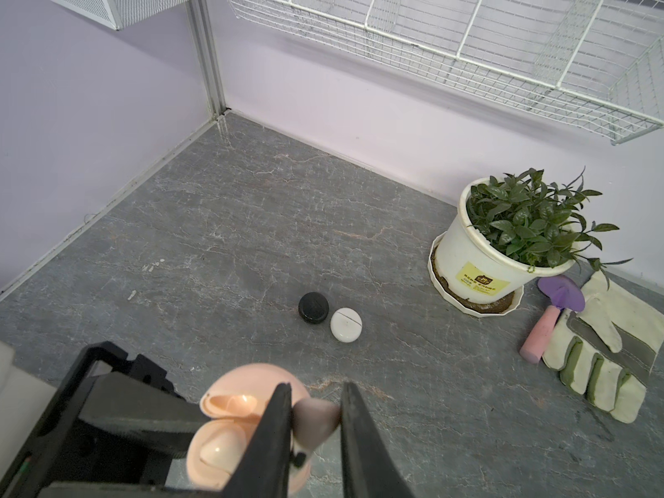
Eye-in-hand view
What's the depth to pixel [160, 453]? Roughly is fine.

The camera is 5 in from pixel [160, 453].

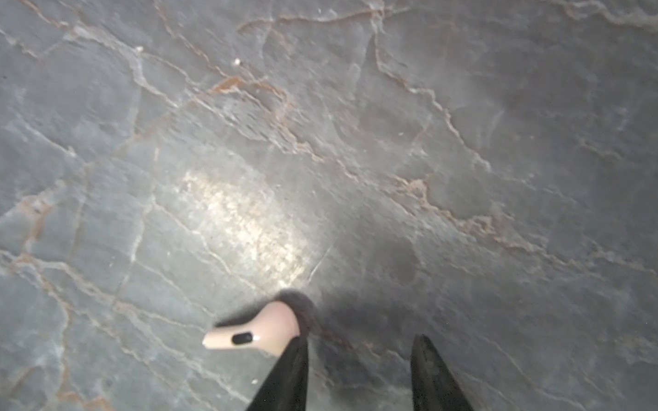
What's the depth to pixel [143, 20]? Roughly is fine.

The camera is 4 in from pixel [143, 20].

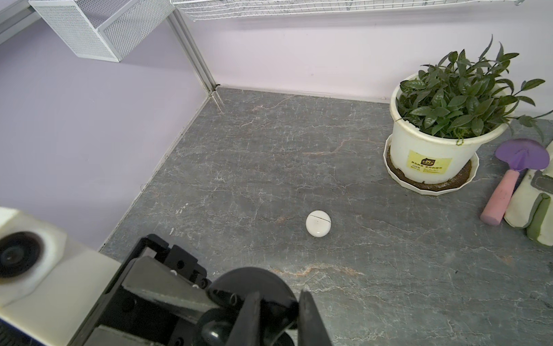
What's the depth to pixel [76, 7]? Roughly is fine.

The camera is 14 in from pixel [76, 7].

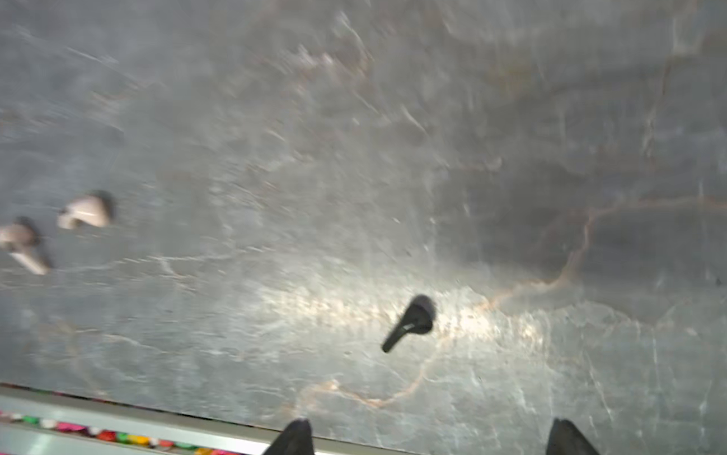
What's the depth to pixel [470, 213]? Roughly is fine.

The camera is 7 in from pixel [470, 213].

